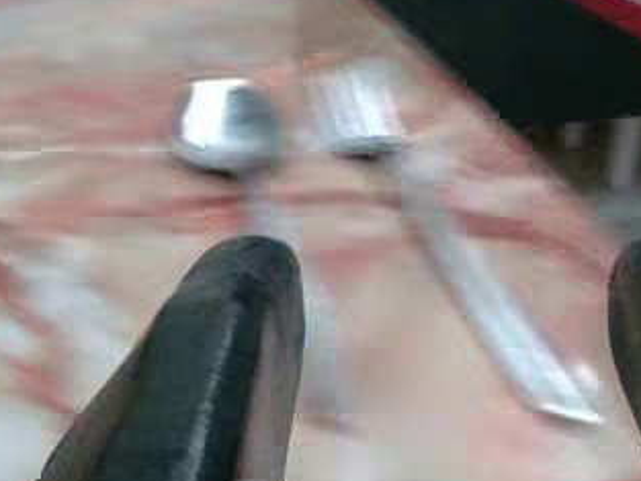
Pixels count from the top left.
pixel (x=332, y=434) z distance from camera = 0.184 m
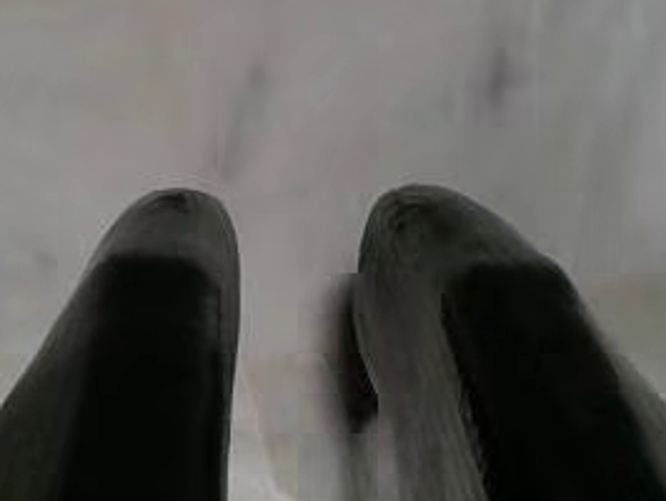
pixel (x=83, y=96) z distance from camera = 0.690 m
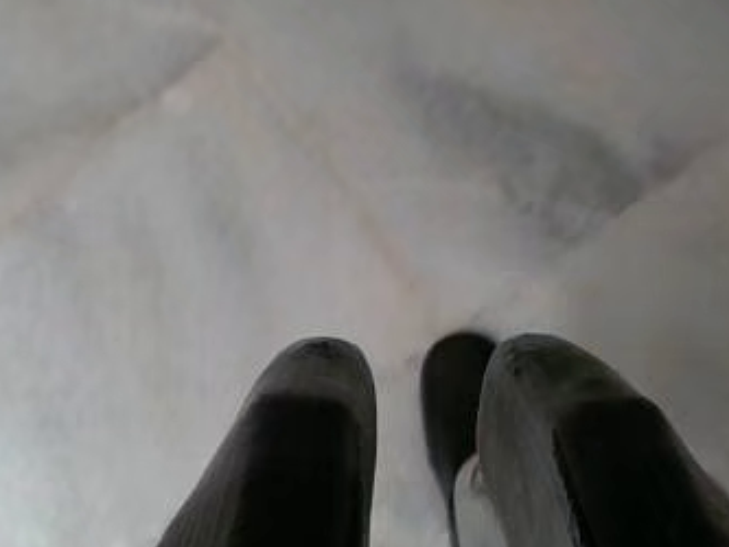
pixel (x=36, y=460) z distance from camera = 0.676 m
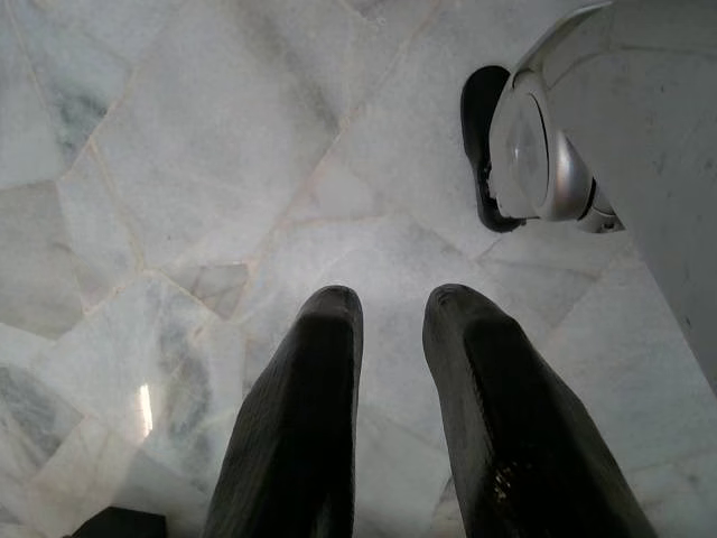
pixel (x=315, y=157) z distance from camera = 0.622 m
